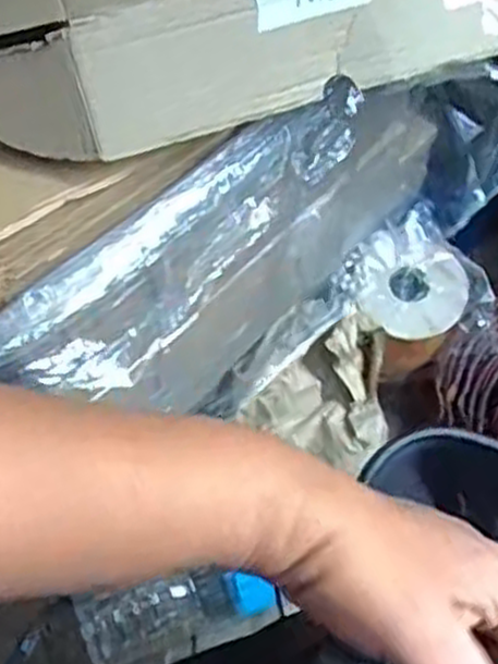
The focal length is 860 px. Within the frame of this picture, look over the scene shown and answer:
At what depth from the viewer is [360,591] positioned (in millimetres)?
286

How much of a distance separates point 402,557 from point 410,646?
0.03 meters

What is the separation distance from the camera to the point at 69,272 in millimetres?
451

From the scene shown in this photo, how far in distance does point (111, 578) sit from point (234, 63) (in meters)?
0.25

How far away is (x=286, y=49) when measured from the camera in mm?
422

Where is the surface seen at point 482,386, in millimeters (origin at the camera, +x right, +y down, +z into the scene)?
(215, 50, 808)

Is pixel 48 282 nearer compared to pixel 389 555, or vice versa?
pixel 389 555

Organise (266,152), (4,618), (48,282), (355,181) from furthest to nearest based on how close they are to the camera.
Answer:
(4,618) → (355,181) → (266,152) → (48,282)

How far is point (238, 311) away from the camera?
635 millimetres

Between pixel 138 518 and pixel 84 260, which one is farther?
pixel 84 260

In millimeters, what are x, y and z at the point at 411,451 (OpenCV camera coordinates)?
(77, 56, 417)

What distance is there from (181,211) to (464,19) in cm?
18.3

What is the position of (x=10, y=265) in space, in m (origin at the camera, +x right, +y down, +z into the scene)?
(-0.123, -0.034, 0.435)

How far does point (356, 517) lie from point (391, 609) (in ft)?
0.10

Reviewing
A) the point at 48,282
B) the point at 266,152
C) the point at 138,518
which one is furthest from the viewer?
the point at 266,152

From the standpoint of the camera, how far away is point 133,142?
0.42m

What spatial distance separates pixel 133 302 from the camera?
479mm

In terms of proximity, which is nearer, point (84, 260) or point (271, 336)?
point (84, 260)

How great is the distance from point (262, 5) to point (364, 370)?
415 mm

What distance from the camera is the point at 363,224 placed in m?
0.69

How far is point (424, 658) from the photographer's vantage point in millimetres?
284

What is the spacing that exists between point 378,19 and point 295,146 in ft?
0.32

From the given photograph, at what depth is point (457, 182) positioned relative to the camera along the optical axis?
612mm
